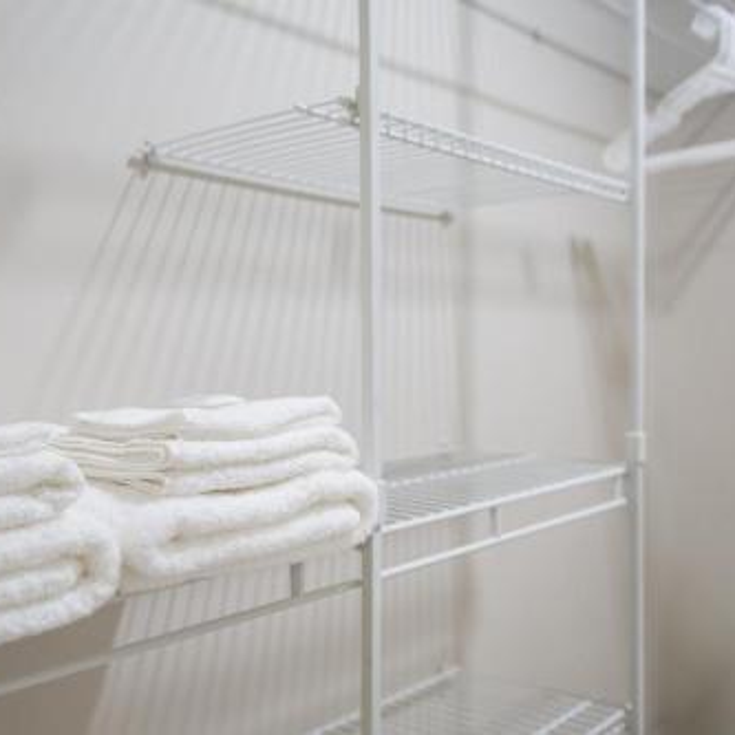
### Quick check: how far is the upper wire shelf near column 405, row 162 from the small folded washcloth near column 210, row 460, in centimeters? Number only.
51.3

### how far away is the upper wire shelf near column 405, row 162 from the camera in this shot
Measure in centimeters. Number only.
135.4

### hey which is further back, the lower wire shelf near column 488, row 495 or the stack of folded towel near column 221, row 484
lower wire shelf

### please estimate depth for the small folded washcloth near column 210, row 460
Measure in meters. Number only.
0.994

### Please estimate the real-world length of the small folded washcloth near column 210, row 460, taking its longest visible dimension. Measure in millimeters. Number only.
254

